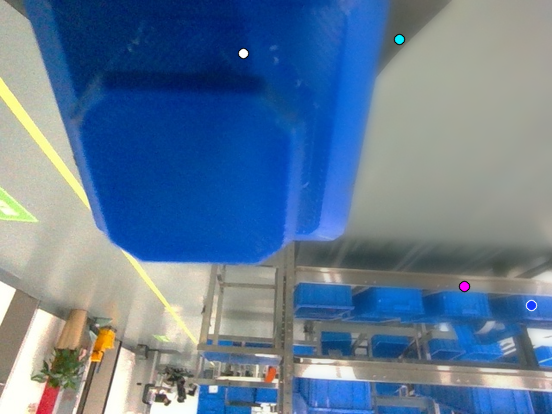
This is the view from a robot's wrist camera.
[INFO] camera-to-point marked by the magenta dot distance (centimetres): 220
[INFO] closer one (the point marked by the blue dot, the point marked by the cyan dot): point marked by the cyan dot
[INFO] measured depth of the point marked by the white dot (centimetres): 6
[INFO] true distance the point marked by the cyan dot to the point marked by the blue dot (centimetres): 276
